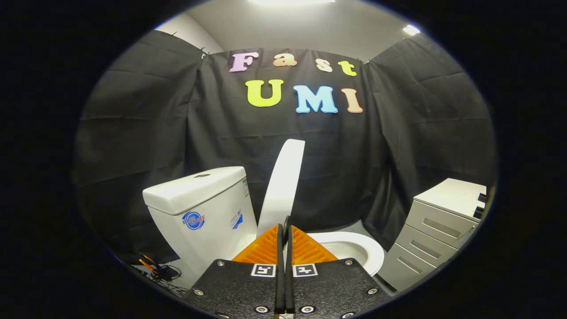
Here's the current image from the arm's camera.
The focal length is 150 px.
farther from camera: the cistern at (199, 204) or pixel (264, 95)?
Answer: pixel (264, 95)
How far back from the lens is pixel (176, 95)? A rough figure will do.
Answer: 0.75 metres
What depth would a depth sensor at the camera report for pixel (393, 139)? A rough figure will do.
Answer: 0.92 metres
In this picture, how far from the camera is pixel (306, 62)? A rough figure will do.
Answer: 1.10 metres
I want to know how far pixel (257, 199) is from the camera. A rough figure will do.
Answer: 1.07 metres
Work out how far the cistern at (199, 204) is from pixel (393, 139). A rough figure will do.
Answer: 1.26 metres
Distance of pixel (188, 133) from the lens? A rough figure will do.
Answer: 0.90 metres
